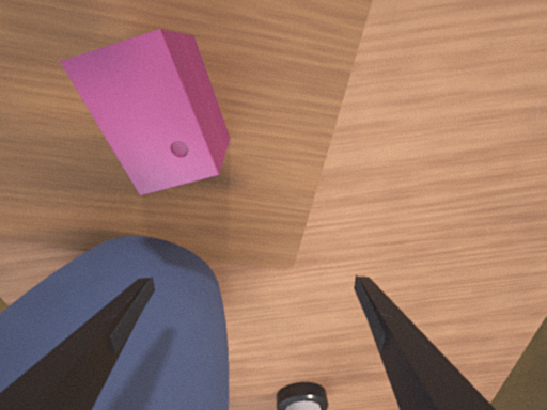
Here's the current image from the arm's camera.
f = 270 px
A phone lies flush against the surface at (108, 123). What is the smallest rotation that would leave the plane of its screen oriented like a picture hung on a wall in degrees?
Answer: 90°
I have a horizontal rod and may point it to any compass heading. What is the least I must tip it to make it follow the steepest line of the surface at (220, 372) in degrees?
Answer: 85°
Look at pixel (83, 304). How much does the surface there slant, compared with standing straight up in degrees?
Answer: 5°
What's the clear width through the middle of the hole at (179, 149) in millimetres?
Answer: 10 mm
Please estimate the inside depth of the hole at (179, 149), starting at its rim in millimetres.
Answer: 3 mm
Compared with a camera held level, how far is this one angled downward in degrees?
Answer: 59°
